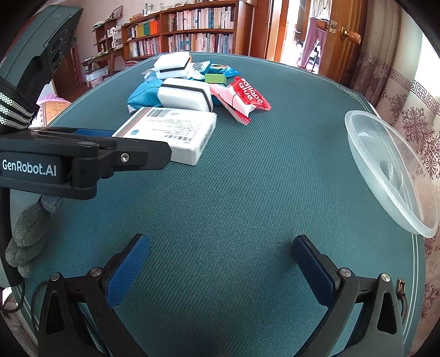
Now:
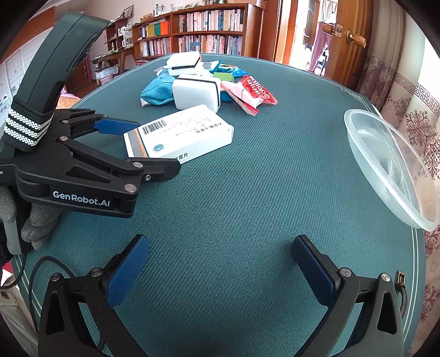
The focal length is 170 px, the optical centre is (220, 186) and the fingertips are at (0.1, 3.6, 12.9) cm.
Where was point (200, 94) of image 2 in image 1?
[189, 100]
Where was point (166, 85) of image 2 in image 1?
[153, 90]
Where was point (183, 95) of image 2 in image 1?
[171, 101]
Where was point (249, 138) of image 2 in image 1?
[243, 147]
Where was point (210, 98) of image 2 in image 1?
[200, 105]
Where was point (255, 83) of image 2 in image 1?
[248, 86]
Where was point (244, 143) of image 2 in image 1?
[238, 152]
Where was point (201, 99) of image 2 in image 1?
[190, 106]
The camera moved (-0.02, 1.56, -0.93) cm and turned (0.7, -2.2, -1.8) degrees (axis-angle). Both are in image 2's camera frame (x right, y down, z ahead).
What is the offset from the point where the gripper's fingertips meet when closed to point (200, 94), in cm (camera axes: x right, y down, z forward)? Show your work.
Match in image 1: (189, 100)
Lens distortion: too large to triangulate
Depth by eye ≈ 18.8 cm
Right of the camera ≈ -2.5 cm
Down from the camera ≈ -11.3 cm
From the fingertips = (right, down, depth) − fingertips = (-2.5, -11.3, 18.8) − (0.1, 3.6, 12.9) = (-2.6, -14.9, 5.9) cm
Between the fingers? no
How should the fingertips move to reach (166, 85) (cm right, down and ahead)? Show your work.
Match in image 1: (153, 90)
Lens distortion: too large to triangulate
Depth by eye ≈ 20.3 cm
Right of the camera ≈ -7.8 cm
Down from the camera ≈ -14.4 cm
From the fingertips = (right, down, depth) − fingertips = (-7.8, -14.4, 20.3) − (0.1, 3.6, 12.9) = (-7.9, -18.0, 7.4) cm
Between the fingers? no
